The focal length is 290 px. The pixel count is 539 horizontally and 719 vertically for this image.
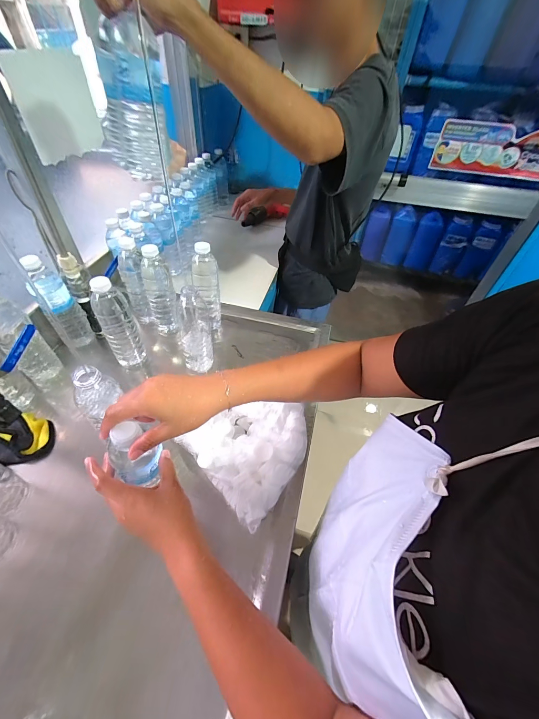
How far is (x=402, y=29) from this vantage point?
4.742 ft

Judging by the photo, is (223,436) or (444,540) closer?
(444,540)

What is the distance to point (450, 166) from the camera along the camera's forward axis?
1.119 m

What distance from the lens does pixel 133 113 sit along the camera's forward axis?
0.472 m

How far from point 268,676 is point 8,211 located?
0.879 m

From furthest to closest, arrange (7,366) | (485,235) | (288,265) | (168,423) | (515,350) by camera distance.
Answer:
(485,235)
(288,265)
(7,366)
(168,423)
(515,350)

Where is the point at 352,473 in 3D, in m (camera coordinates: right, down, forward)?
(0.100, 0.138, 0.356)

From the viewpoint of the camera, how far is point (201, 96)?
104.9 centimetres

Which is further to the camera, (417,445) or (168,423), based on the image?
(168,423)

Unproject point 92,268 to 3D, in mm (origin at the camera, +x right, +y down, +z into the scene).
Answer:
(-470, -240, 782)

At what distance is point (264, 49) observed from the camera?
104.0 centimetres

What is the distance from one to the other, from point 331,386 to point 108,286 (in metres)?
0.411

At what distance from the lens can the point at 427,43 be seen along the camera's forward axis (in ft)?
5.537

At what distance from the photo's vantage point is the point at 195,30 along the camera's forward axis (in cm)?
39.6

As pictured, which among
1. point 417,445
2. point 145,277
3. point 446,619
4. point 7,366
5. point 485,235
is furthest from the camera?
point 485,235

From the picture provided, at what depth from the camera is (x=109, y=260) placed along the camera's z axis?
30.87 inches

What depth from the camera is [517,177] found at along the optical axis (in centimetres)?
110.6

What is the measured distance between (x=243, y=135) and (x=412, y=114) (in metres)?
1.152

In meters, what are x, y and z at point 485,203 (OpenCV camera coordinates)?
(0.879, -0.635, 1.200)

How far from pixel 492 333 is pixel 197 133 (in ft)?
4.335

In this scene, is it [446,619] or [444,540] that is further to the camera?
[444,540]

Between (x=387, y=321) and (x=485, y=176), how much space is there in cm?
119.1

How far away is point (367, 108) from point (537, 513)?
2.145 ft
